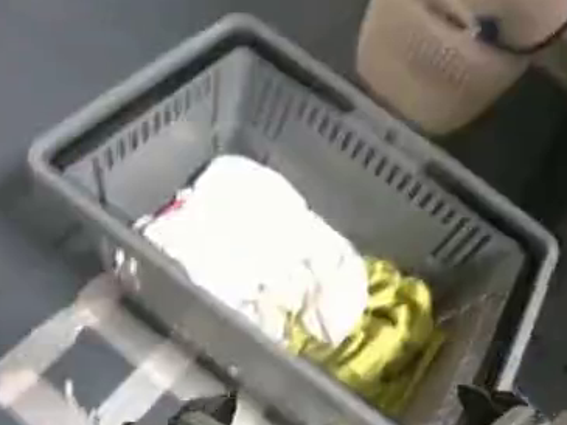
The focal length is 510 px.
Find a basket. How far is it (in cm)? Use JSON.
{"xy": [233, 95], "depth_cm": 59.3}
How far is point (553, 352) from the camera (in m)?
0.644
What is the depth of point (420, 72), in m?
0.811
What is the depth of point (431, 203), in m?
0.567
